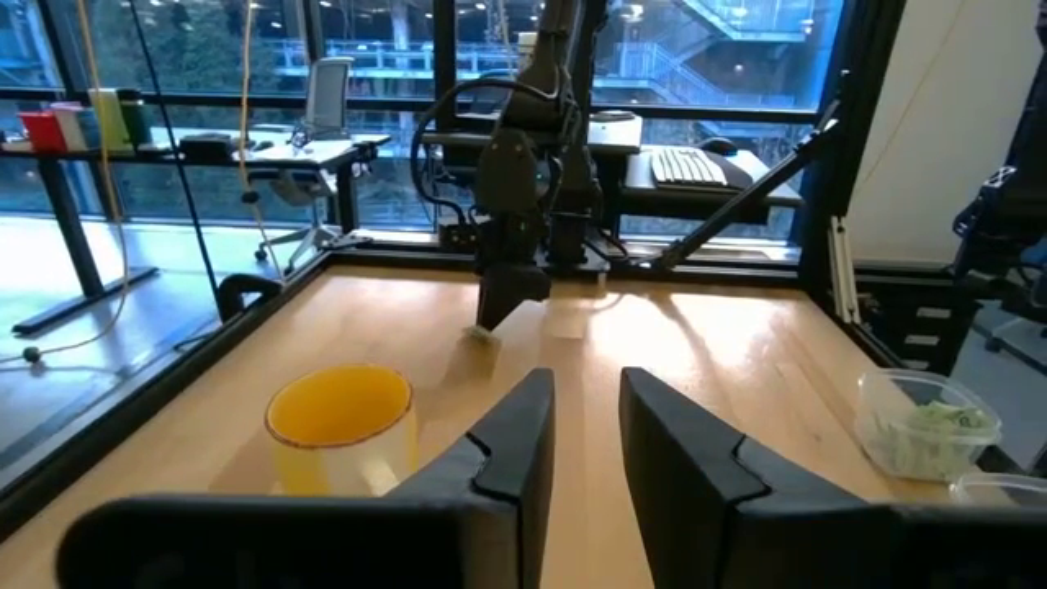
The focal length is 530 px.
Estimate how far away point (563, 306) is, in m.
0.705
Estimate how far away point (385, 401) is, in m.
0.352
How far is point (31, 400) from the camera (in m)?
1.648
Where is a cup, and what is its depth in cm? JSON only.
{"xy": [339, 414], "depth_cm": 35.0}
